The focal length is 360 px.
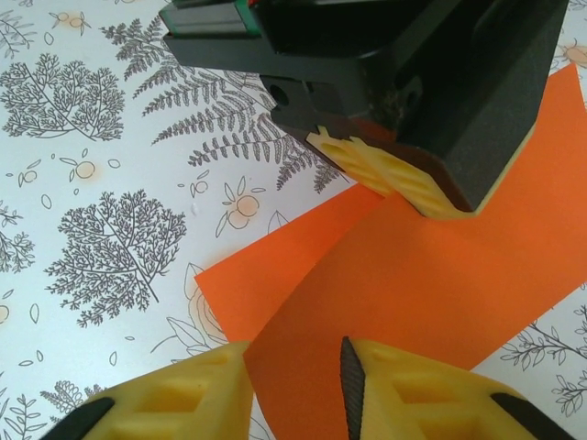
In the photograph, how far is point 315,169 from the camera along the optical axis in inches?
7.05

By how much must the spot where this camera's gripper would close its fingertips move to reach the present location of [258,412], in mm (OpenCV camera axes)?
(-16, 42, 50)

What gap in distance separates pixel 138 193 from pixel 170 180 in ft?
0.052

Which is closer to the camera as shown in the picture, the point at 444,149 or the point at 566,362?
the point at 444,149

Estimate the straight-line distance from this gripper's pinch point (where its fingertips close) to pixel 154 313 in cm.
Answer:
8.7

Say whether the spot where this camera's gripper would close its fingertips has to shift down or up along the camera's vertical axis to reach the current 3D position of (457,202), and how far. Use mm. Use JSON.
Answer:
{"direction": "up", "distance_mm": 40}

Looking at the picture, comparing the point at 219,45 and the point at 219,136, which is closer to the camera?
the point at 219,45

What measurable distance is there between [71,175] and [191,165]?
5.8 cm

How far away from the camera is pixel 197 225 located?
167mm

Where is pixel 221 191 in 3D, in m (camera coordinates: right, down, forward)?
(-0.036, -0.014, 0.173)

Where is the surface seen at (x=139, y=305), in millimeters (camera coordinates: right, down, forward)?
(-68, 37, 154)

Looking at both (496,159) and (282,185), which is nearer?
(496,159)

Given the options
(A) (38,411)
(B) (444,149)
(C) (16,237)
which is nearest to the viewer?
(B) (444,149)

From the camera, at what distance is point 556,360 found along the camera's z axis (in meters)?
0.154

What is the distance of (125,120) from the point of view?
0.184 metres

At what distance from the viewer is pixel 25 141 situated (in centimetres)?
17.7

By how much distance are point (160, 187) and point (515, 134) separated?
146 mm

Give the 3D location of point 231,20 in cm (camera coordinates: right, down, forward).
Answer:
(-1.3, -3.9, 7.0)

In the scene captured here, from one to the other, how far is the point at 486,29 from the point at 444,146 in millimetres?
29

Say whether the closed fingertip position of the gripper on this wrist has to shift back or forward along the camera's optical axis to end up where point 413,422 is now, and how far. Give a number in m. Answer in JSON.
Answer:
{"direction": "back", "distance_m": 0.038}

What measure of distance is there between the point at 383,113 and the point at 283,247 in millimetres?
107

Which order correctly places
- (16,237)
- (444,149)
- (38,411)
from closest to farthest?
(444,149) → (38,411) → (16,237)

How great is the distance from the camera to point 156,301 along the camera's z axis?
0.155 m

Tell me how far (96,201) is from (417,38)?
0.161 m

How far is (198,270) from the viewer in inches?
6.31

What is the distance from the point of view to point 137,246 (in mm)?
163

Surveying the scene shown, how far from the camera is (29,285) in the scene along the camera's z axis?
0.155m
